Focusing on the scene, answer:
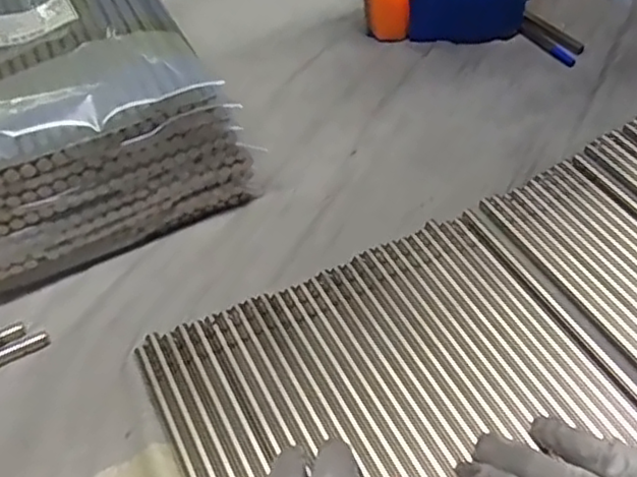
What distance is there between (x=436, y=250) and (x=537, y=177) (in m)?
0.10

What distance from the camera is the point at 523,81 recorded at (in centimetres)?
53.6

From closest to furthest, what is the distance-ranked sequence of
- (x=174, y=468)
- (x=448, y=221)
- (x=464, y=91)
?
(x=174, y=468) → (x=448, y=221) → (x=464, y=91)

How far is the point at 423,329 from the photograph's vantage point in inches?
15.66

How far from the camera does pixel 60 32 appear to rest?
0.44m

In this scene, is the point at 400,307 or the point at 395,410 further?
the point at 400,307

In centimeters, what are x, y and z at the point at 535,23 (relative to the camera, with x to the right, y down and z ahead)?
(19.7, -19.4, 58.3)

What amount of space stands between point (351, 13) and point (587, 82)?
22.3cm

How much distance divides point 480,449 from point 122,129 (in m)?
0.26

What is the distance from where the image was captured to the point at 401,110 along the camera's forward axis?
1.718 ft

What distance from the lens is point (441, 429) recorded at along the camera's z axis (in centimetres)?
35.6

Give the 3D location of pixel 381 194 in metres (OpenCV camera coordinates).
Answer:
(0.045, -0.031, 0.474)

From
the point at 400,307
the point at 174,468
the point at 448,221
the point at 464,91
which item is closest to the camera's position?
the point at 174,468

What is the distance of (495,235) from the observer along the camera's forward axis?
43.9 centimetres

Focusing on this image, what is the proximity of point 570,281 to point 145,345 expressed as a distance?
0.837 feet

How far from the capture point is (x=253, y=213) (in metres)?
0.47

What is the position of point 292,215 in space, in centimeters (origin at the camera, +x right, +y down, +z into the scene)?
(-1.6, -1.7, 46.7)

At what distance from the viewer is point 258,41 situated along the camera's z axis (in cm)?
58.9

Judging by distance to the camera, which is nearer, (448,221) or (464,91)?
(448,221)

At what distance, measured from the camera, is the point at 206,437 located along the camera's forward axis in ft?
1.20

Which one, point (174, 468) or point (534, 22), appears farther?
point (534, 22)

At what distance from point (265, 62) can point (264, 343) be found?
0.27 meters

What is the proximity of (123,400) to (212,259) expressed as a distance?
0.10 meters
